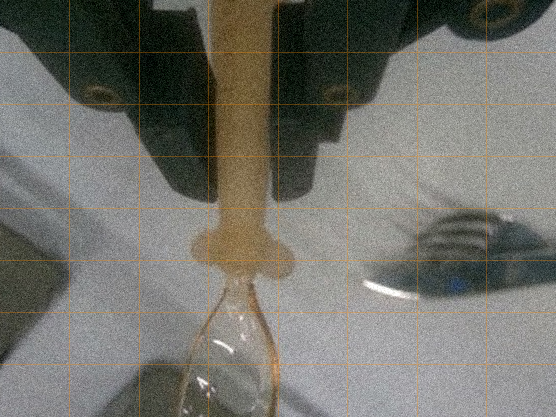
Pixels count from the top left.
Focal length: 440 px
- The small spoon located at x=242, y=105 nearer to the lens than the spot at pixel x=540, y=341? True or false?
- true
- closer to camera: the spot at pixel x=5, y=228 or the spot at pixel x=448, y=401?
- the spot at pixel x=5, y=228
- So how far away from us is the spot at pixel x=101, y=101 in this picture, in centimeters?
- 7.1 centimetres
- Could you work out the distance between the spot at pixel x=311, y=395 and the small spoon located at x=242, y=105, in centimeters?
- 14.9 centimetres
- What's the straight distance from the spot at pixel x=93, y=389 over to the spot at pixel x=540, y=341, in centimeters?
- 19.1 centimetres
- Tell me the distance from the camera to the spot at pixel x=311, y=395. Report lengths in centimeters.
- 19.1 centimetres
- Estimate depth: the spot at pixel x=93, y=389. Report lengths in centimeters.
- 18.9 centimetres
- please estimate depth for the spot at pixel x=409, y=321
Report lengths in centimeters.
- 18.0 centimetres
